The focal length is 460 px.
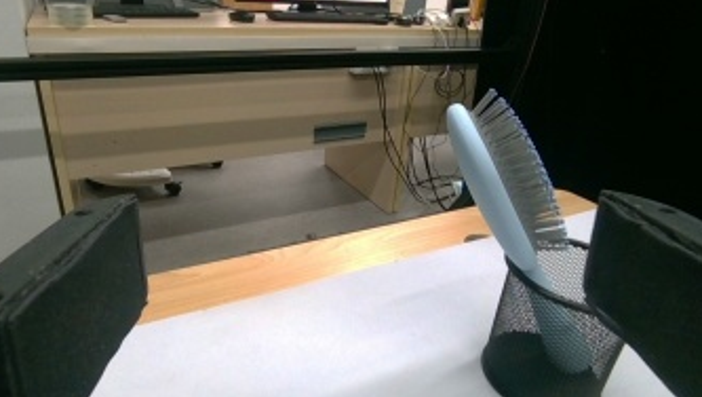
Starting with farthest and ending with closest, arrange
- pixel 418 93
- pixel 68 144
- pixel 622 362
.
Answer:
pixel 418 93 > pixel 68 144 > pixel 622 362

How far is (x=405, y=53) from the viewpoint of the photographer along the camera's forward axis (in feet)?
4.105

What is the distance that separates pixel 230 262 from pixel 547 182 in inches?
13.14

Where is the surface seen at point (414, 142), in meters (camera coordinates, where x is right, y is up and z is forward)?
(0.246, 0.223, 1.829)

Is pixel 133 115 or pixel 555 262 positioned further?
pixel 133 115

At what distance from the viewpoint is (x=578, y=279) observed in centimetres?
35.8

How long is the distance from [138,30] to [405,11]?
51.22 inches

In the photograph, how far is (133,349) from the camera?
1.116ft

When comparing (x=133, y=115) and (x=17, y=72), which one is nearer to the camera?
(x=17, y=72)

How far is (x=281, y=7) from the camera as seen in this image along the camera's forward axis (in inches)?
67.04

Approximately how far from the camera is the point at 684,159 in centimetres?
127.4

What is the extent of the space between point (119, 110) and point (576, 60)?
4.605 feet

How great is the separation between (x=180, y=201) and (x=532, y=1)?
57.47 inches

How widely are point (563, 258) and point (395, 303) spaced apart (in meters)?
0.147

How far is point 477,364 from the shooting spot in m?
0.367

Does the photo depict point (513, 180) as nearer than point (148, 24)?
Yes

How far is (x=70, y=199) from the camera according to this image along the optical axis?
49.31 inches

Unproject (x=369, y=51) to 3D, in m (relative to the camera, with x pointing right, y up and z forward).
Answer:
(0.048, 0.384, 1.191)

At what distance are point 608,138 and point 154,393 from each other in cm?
149.6

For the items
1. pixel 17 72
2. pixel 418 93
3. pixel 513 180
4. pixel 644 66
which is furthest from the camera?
pixel 418 93

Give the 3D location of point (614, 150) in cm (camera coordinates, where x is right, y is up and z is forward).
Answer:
(79.4, 14.6, 143.6)

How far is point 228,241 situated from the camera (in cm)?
162.2

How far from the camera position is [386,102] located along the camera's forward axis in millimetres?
1674
